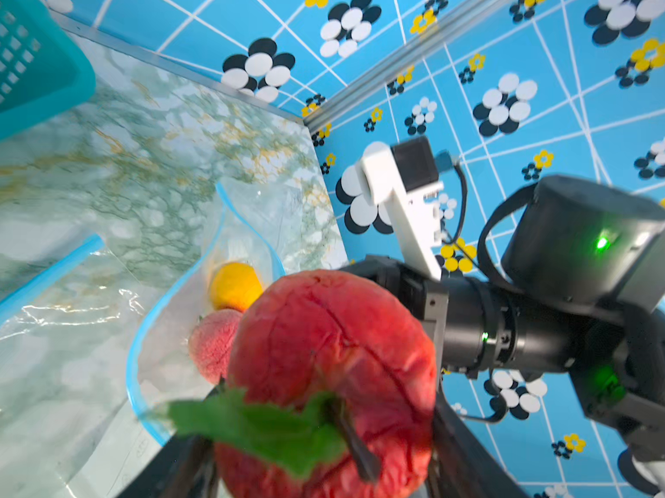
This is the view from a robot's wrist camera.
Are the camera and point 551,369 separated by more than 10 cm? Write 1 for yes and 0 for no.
1
